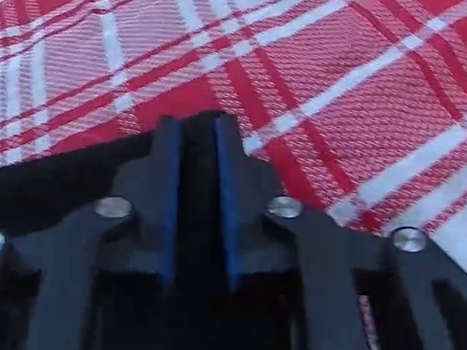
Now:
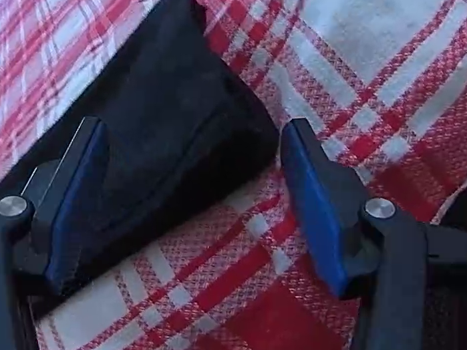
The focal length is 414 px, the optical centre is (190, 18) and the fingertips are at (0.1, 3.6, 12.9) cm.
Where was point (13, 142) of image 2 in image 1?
out of view
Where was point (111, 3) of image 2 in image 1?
out of view
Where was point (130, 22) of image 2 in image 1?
[75, 39]
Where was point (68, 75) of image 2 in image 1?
out of view
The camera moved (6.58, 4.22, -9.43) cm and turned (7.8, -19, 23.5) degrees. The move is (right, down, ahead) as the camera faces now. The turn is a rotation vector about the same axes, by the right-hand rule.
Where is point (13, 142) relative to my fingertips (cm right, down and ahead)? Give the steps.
In image 1: out of view, so can't triangulate
Estimated depth ≈ 32.3 cm
Right of the camera ≈ -15.3 cm
Down from the camera ≈ 10.8 cm
Offset = (right, down, depth) - fingertips = (-15.3, 10.8, 32.3) - (0.1, 3.6, 12.9) = (-15.4, 7.2, 19.4) cm
If I closed now, would that point be between the fingertips? no
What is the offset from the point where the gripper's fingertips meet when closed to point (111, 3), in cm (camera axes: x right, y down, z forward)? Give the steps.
In image 1: out of view, so can't triangulate
Estimated depth ≈ 38.0 cm
Right of the camera ≈ -7.4 cm
Down from the camera ≈ -1.3 cm
Offset = (right, down, depth) - fingertips = (-7.4, -1.3, 38.0) - (0.1, 3.6, 12.9) = (-7.5, -4.9, 25.1) cm
If I closed now, would that point be between the fingertips? no
